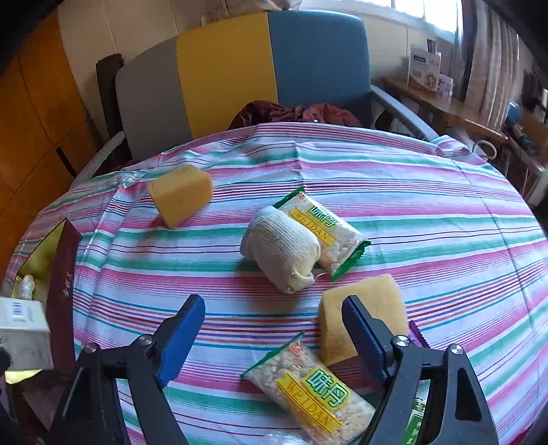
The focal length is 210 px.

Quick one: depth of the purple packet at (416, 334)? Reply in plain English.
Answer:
From where the picture was taken, the purple packet at (416, 334) is about 12.8 centimeters away.
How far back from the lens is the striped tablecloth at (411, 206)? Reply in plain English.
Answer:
Seen from the camera, the striped tablecloth at (411, 206) lies at a depth of 23.7 centimeters.
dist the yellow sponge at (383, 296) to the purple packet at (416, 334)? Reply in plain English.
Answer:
In the real scene, the yellow sponge at (383, 296) and the purple packet at (416, 334) are separated by 4.7 centimeters, point to point.
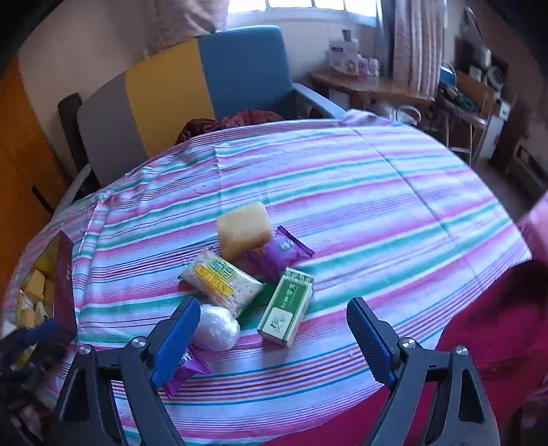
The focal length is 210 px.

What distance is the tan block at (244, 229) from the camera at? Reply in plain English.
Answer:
In this image, the depth of the tan block at (244, 229) is roughly 24.8 centimeters.
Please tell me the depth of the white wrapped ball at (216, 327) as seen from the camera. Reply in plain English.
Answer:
From where the picture was taken, the white wrapped ball at (216, 327) is about 17.3 centimeters away.
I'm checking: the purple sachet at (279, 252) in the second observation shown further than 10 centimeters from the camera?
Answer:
yes
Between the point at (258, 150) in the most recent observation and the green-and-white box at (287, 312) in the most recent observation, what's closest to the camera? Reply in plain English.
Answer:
Looking at the point at (258, 150) in the most recent observation and the green-and-white box at (287, 312) in the most recent observation, what sits nearer the lens is the green-and-white box at (287, 312) in the most recent observation.
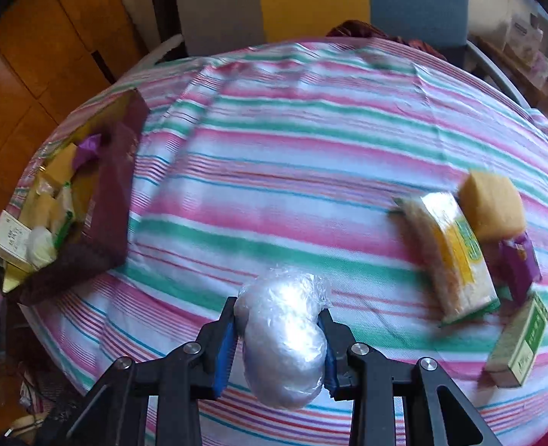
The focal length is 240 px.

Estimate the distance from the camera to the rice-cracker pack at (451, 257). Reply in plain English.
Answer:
The rice-cracker pack at (451, 257) appears at a camera distance of 12.4 centimeters.
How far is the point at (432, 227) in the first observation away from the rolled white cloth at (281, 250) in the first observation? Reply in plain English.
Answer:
The point at (432, 227) in the first observation and the rolled white cloth at (281, 250) in the first observation sit about 20.5 centimeters from each other.
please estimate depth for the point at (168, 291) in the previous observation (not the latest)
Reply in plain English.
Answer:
By my estimate, the point at (168, 291) in the previous observation (not the latest) is 24.6 centimeters from the camera.
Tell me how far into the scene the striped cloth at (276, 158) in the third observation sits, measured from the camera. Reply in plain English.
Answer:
From the lens, the striped cloth at (276, 158) in the third observation is about 21.1 centimeters away.
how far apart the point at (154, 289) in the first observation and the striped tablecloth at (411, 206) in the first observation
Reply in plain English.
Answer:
The distance of the point at (154, 289) in the first observation from the striped tablecloth at (411, 206) in the first observation is about 33.5 centimeters.
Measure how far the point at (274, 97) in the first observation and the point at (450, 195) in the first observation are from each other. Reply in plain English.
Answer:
The segment joining the point at (274, 97) in the first observation and the point at (450, 195) in the first observation has a length of 69.2 centimeters.
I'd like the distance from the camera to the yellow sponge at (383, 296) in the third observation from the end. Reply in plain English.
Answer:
The yellow sponge at (383, 296) in the third observation from the end has a depth from the camera of 14.1 centimeters.
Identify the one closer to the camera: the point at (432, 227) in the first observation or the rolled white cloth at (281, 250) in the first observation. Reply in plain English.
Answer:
In the comparison between the point at (432, 227) in the first observation and the rolled white cloth at (281, 250) in the first observation, the closer to the camera is the rolled white cloth at (281, 250) in the first observation.
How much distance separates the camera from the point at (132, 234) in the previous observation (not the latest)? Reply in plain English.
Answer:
The distance between the lens and the point at (132, 234) in the previous observation (not the latest) is 32.0 centimeters.
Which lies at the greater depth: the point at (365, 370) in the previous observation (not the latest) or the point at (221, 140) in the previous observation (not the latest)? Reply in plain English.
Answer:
Comparing the point at (365, 370) in the previous observation (not the latest) with the point at (221, 140) in the previous observation (not the latest), the object at greater depth is the point at (221, 140) in the previous observation (not the latest).
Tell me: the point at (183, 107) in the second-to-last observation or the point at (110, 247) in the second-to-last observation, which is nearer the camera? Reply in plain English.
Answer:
In the depth comparison of the point at (183, 107) in the second-to-last observation and the point at (110, 247) in the second-to-last observation, the closer one is the point at (110, 247) in the second-to-last observation.
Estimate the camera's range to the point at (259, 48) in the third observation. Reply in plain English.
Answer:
The scene depth at the point at (259, 48) in the third observation is 41.7 centimeters.
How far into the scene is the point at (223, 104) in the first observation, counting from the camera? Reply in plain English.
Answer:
The distance between the lens and the point at (223, 104) in the first observation is 68.7 centimeters.
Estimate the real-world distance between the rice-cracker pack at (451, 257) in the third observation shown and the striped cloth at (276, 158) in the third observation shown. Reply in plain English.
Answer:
Going straight from the rice-cracker pack at (451, 257) in the third observation shown to the striped cloth at (276, 158) in the third observation shown covers 16.7 centimeters.
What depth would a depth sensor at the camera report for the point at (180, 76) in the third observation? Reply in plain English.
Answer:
The distance between the lens and the point at (180, 76) in the third observation is 36.2 centimeters.
